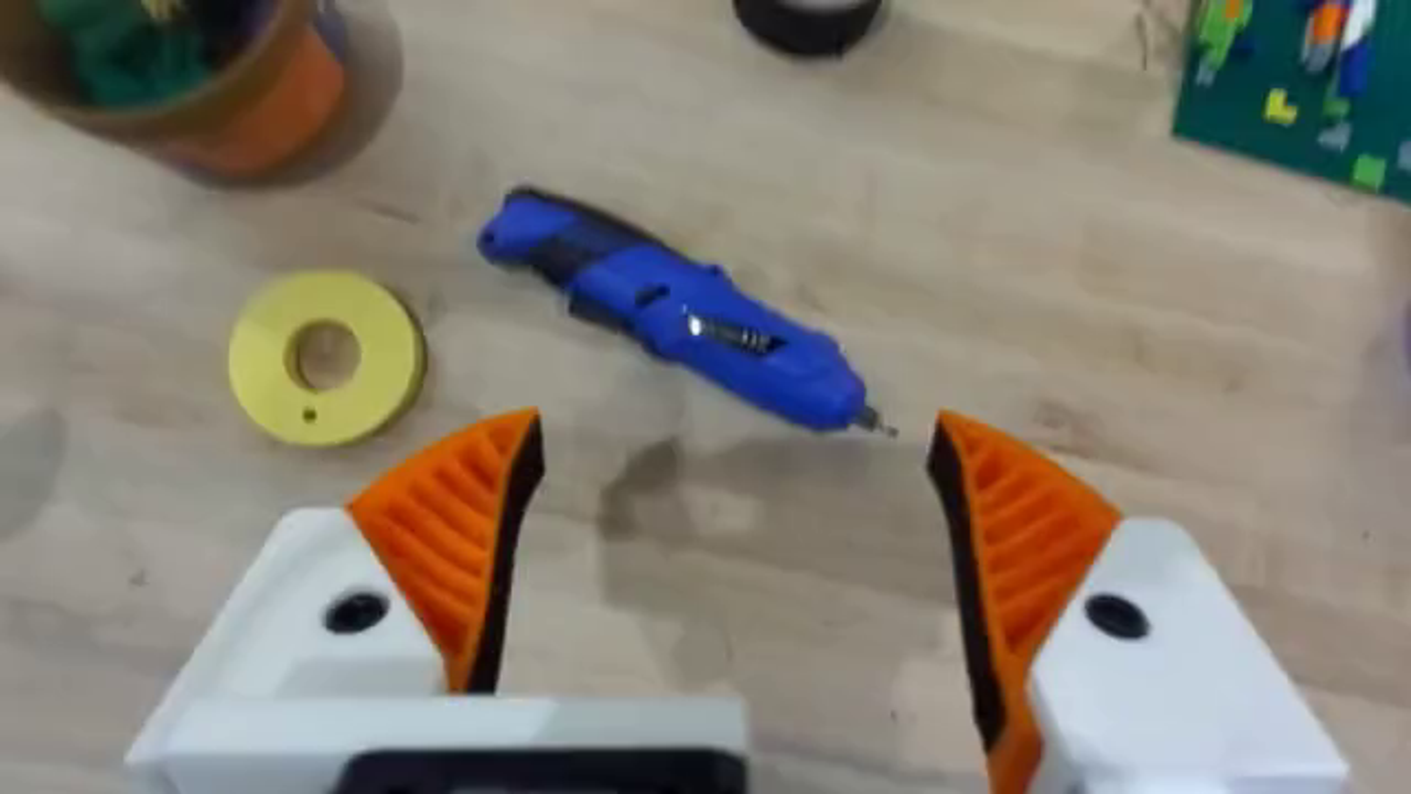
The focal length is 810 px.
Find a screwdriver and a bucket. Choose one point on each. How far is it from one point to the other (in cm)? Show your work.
Screwdriver: at (671, 316), depth ≈ 37.7 cm
Bucket: at (214, 87), depth ≈ 32.5 cm
Difference in the image plane ≈ 20.2 cm
Depth difference = 37.7 − 32.5 = 5.2 cm
Total distance = √(difference in the image plane² + depth difference²) = √(20.2² + 5.2²) = 20.9 cm
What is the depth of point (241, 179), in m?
0.41
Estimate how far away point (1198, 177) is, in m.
0.45
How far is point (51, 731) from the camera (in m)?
0.38
